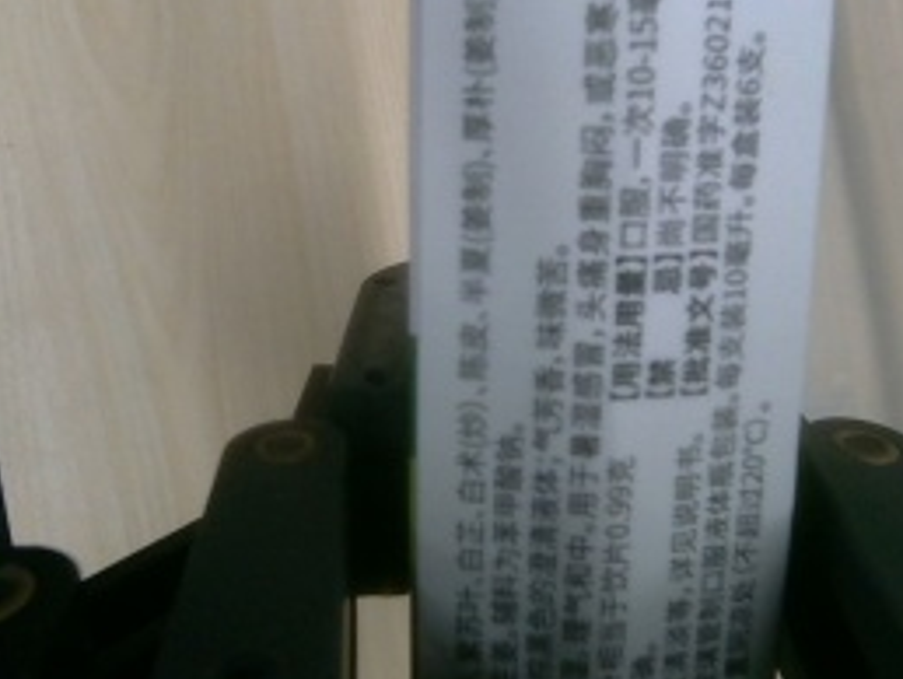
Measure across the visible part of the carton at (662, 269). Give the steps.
Real size ≈ 3.3 cm
Edge pixels: (409, 266), (812, 271)
Size in the image = sqrt((812 - 409)^2 + (271 - 266)^2) = 403 px
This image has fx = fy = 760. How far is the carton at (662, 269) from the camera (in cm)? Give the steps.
Distance = focal length * real size / size in the image = 760 * 3.3 / 403 = 6.2 cm
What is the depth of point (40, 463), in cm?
25.2
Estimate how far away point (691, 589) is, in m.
0.067
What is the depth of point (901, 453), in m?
0.072
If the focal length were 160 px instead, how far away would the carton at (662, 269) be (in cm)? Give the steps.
Distance = focal length * real size / size in the image = 160 * 3.3 / 403 = 1.3 cm
